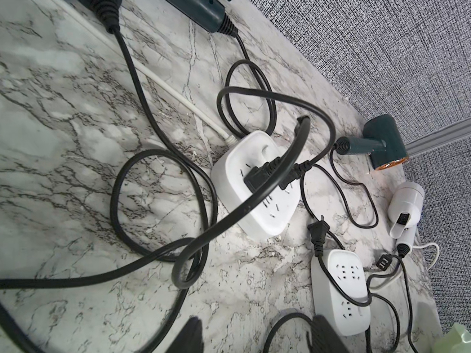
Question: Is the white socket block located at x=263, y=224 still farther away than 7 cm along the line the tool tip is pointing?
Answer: yes

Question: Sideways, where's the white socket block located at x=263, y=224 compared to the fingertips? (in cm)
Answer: 1.1 cm to the right

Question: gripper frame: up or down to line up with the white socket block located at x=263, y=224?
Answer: down

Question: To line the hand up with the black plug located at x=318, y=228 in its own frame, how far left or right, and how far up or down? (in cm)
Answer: 8.7 cm to the right, 9.8 cm down

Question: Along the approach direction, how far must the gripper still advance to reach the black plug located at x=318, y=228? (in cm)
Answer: approximately 20.1 cm

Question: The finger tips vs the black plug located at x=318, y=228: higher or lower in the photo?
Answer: lower

